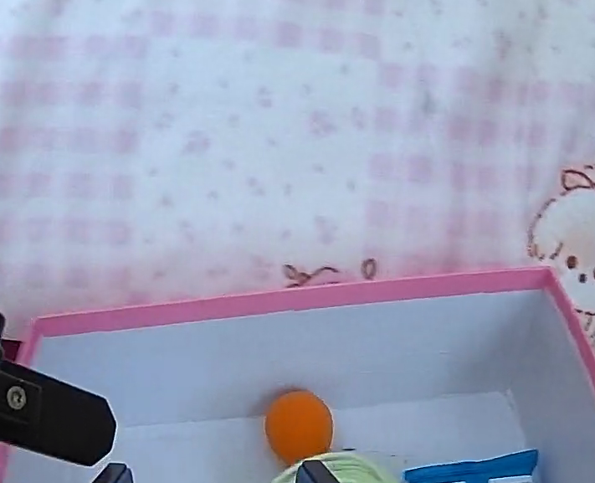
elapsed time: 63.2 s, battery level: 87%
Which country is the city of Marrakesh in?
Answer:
Marrakesh is in Morocco.
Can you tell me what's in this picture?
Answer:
A pink-rimmed box with a white inside holds an orange ball, something pale green and a blue item, and it sits on a pink and white patterned fabric with part of a black gripper in view.
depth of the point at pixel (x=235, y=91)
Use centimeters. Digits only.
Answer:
36.7
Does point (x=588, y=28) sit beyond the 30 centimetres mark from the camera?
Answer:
Yes
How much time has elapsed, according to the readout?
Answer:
63.2 seconds
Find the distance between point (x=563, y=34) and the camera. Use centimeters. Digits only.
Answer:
36.9
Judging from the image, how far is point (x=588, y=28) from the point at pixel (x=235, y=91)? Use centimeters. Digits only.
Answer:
23.9
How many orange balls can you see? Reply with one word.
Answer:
One
